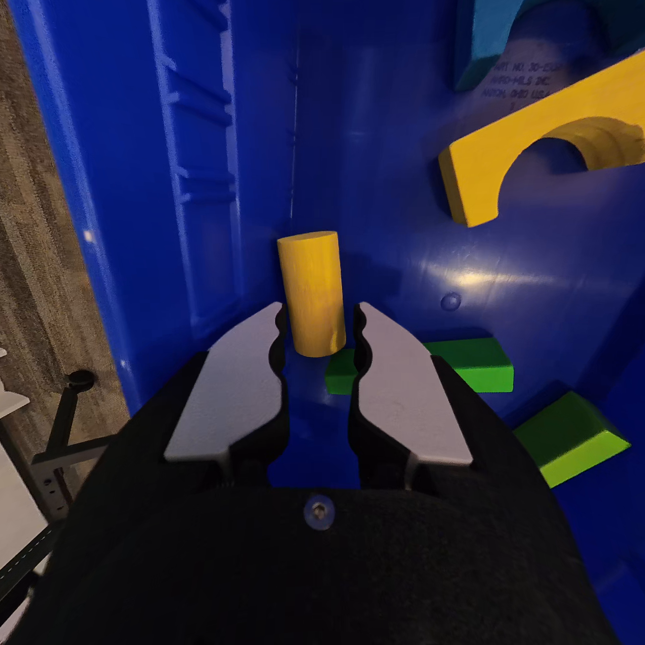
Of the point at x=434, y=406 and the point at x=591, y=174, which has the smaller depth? The point at x=434, y=406, it seems.
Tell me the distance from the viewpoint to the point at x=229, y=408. The depth is 7.3 centimetres.
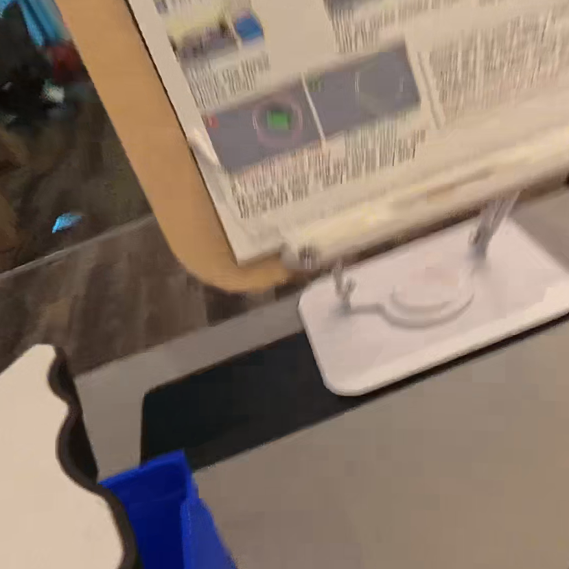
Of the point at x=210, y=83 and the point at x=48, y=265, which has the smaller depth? The point at x=210, y=83, it seems.
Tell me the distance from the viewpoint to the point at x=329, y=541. The depth is 33.5 centimetres.
